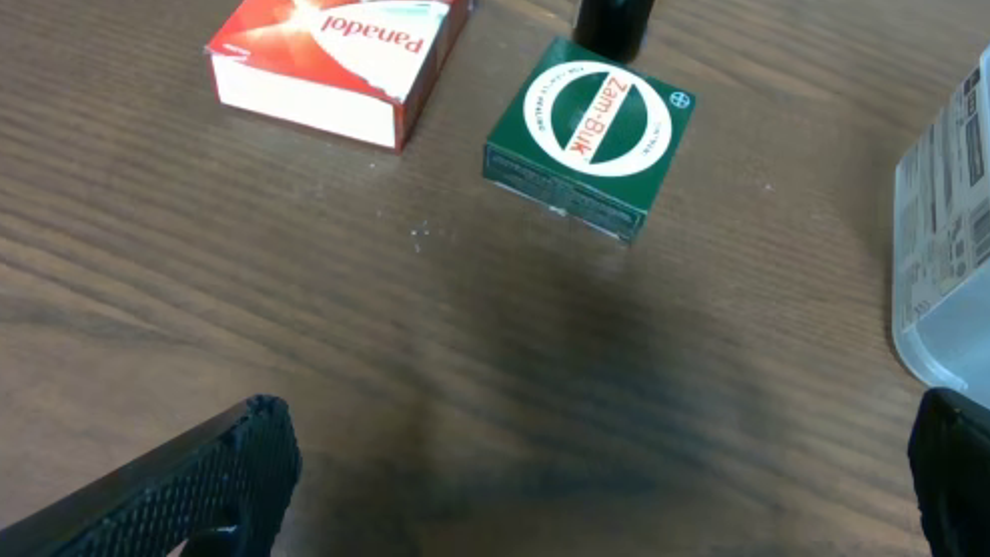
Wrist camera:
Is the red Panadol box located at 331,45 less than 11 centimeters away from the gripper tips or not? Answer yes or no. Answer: No.
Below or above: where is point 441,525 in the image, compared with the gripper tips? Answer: Below.
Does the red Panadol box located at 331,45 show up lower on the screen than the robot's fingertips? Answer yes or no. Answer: No.
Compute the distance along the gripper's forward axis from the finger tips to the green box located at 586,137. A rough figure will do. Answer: About 15 centimeters.
